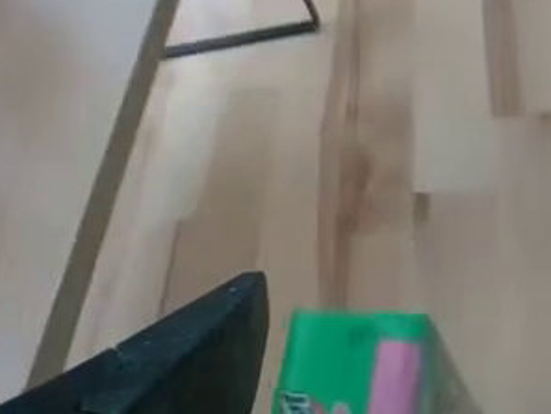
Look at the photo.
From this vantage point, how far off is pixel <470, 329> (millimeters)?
271 millimeters
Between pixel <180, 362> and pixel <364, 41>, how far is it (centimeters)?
35.0 centimeters
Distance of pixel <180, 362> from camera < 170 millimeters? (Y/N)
Y
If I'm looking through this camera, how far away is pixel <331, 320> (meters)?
0.168 meters
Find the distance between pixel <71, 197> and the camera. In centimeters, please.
19.9 centimeters
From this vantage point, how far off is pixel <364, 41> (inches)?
15.5 inches
